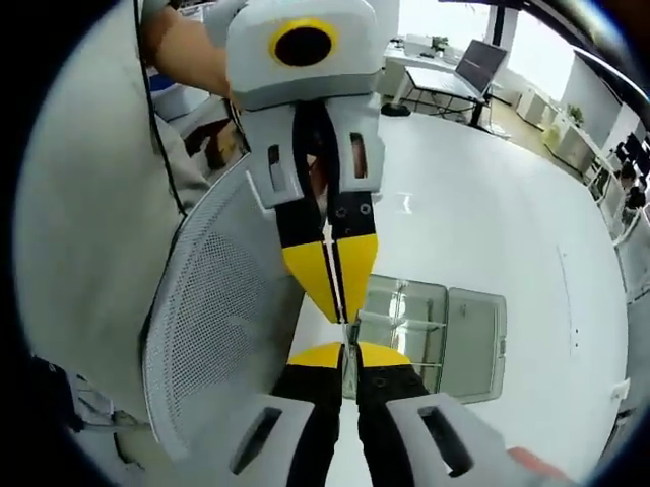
Q: From the surface at column 442, row 330, how far is the white counter @ column 488, row 232 in m? Digits only.
A: 0.241
Q: Say how much deeper the white counter @ column 488, row 232 sits than the surface at column 374, row 132. [m] Digits only.
A: 0.253
Q: Say the depth of the surface at column 471, row 397. [m] Digits only.
A: 0.198
Q: Looking at this photo, is the surface at column 474, row 90 or the surface at column 231, row 301 farther from where the picture was taken?
A: surface at column 474, row 90
Q: Would the surface at column 296, row 180 be more than 0.2 meters from the camera in this shot? (Y/N)
A: N
Q: How far back from the lens is the surface at column 442, row 330 in m? Digits only.
A: 0.243
Q: i need the depth for the surface at column 376, row 244
[m] Digits only.
A: 0.105
